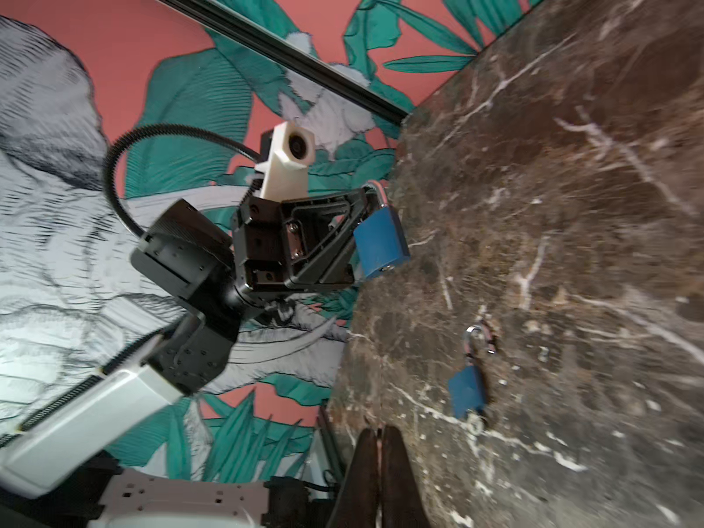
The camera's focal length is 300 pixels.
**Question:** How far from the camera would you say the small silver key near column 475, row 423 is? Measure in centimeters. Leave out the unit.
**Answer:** 29.3

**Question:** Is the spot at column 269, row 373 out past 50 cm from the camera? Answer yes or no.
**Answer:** Yes

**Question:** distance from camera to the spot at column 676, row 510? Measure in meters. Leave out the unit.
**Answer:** 0.147

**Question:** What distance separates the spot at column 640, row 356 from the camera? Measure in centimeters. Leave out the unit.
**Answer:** 18.0

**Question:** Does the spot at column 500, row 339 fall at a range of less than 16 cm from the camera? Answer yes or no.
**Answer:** No

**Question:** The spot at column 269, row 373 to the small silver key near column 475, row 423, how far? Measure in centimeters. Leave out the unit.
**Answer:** 56.5

